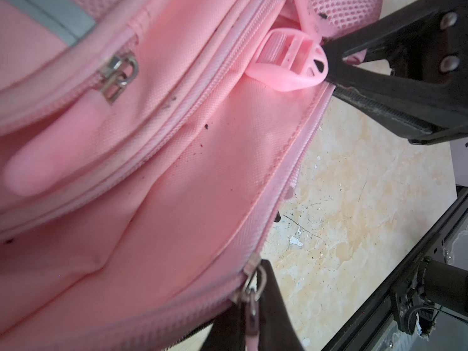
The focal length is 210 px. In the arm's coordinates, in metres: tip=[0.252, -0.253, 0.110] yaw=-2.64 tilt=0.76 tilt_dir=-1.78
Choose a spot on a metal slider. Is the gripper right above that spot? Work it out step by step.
Metal slider: at (251, 279)
Where the gripper would land: (187, 228)
Offset right in the picture ~ -0.010 m (as if seen from straight overhead; perspective puts the point's pixel right of the landing spot)
Offset up in the picture ~ 0.008 m (as if seen from straight overhead; perspective puts the point's pixel below the landing spot)
Picture right, in the arm's axes = (cos(yaw), sin(yaw)) = (cos(-2.64), sin(-2.64)) = (-0.877, -0.481)
Picture up, in the arm's axes = (-sin(yaw), cos(yaw)) = (0.481, -0.877)
Move = offset right * picture right + offset up * picture up = -0.010 * (-0.877, -0.481) + 0.008 * (0.481, -0.877) = (0.013, -0.002) m
New position = tip + move = (0.252, -0.253) + (0.013, -0.002) = (0.265, -0.255) m
Length of the move = sqrt(0.013**2 + (-0.002)**2) = 0.013 m
Lined up (within 0.02 m)? 0.013 < 0.02, so yes
